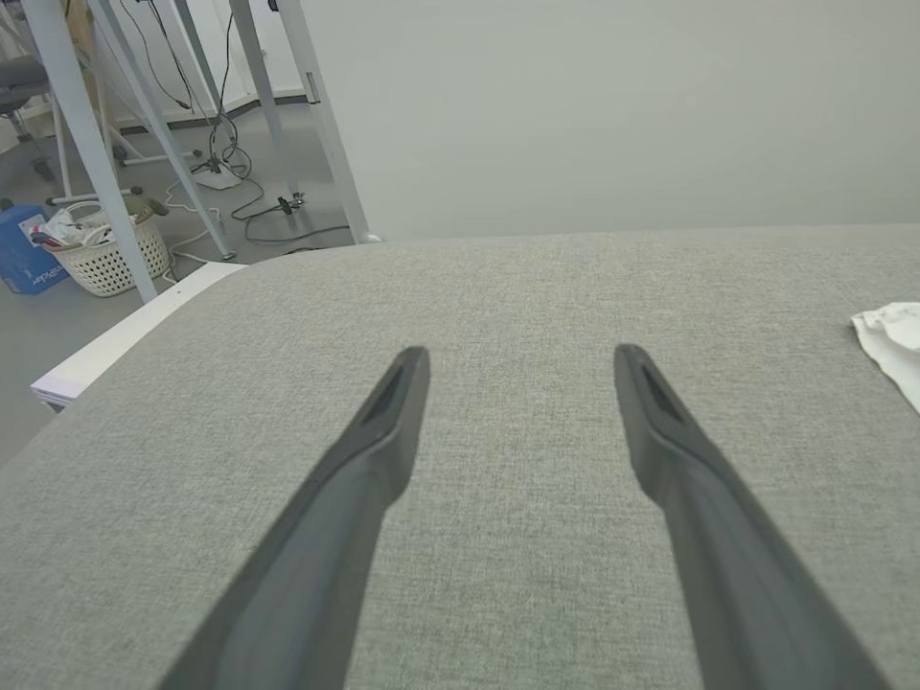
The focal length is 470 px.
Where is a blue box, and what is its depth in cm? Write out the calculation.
Location: (24, 262)
Endpoints: (1, 212), (41, 292)
Size in the image = √((41 - 1)² + (292 - 212)²) = 89 px
Actual size ≈ 21.3 cm
Depth = focal length × actual size / size in the image = 470 × 21.3 / 89 = 112.5 cm
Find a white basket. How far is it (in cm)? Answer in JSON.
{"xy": [96, 266], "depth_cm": 107.8}
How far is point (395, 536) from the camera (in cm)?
17.3
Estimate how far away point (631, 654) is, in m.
0.136
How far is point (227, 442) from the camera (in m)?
0.223
